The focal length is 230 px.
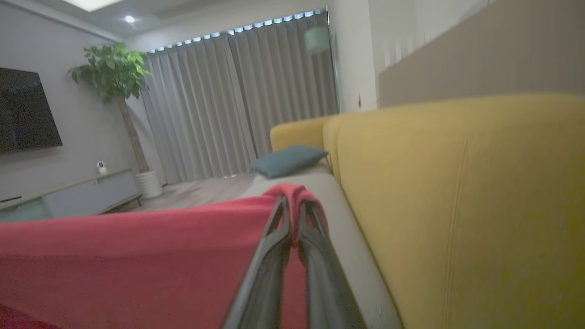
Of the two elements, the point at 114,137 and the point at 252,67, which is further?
the point at 252,67

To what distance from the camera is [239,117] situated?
351.6cm

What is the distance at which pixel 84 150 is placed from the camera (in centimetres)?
249.7

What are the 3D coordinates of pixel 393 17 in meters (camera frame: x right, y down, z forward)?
(0.614, -1.013, 1.346)

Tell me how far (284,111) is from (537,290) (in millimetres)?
3439

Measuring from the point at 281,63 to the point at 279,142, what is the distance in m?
1.391

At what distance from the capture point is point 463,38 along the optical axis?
61.7cm

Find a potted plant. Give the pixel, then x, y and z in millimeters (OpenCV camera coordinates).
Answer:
(114,71), at (-2142, -1345, 2636)

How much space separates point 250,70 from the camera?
10.979 feet

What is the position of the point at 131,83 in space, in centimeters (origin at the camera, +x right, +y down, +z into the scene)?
(-195.7, -120.8, 268.5)

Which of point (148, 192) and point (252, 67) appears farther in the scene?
point (252, 67)

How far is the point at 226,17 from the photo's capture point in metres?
3.141

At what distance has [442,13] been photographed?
1089 mm

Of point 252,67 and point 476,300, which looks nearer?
point 476,300

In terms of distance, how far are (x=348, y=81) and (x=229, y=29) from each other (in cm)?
201.8

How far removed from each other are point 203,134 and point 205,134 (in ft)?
0.130

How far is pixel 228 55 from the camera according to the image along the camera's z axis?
3.305m

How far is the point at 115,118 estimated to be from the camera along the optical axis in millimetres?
2959

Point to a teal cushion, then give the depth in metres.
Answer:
(288, 161), 1.533 metres
